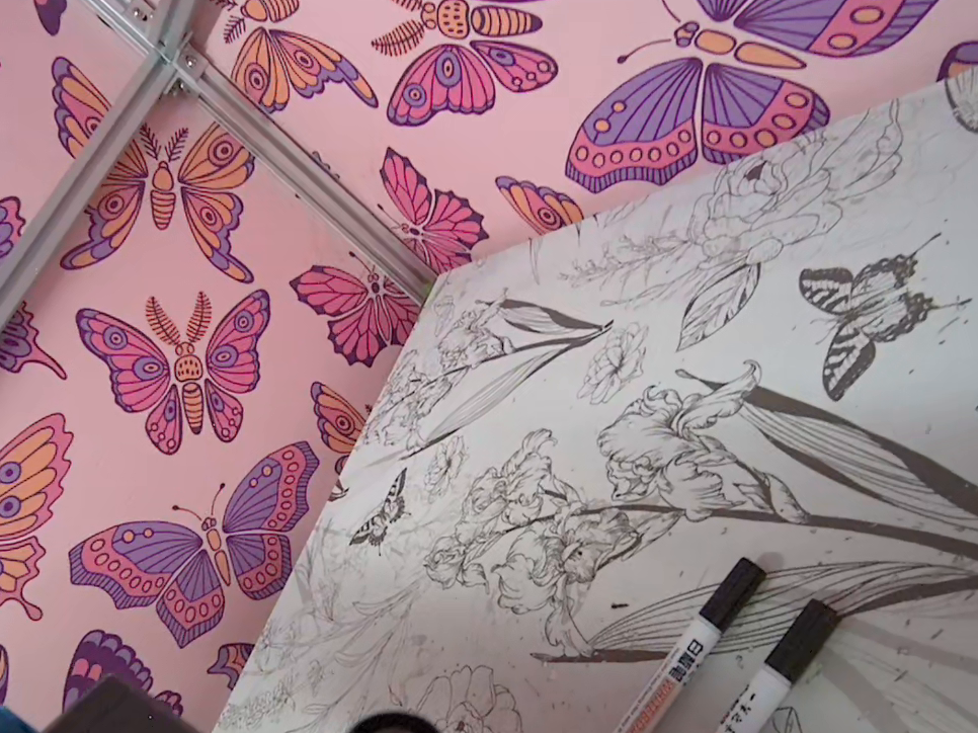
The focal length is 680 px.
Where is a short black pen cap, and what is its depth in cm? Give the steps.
Location: (741, 582)
Endpoints: (711, 623), (755, 563)
Size in pixels = sqrt((755 - 711)^2 + (623 - 563)^2) = 74 px
Real size ≈ 3.3 cm
Distance from the camera = focal length * real size / size in pixels = 680 * 3.3 / 74 = 30.3 cm
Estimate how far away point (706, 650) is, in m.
0.324
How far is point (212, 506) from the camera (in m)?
0.787
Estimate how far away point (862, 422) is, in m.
0.328
